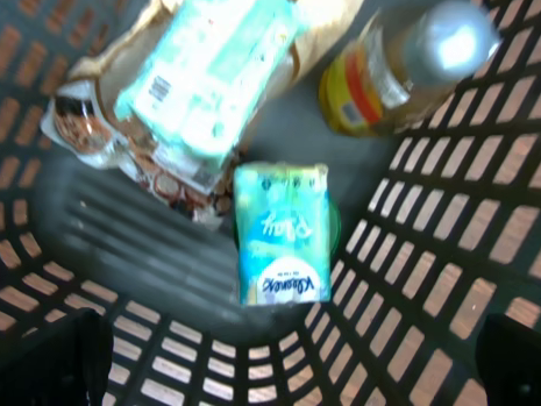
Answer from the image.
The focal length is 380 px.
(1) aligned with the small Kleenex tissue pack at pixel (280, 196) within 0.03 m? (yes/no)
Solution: Yes.
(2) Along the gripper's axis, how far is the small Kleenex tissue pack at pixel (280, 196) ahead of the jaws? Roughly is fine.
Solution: 4 in.
